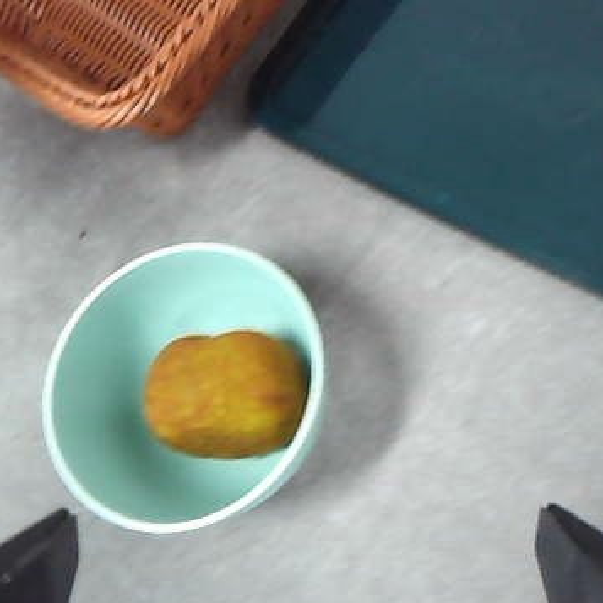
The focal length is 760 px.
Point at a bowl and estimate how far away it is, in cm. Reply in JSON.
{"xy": [179, 291], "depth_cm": 33.9}
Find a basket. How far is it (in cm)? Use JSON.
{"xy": [119, 34], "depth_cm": 43.8}
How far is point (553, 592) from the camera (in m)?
0.114
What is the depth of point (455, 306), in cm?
34.1
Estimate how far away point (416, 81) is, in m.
0.380
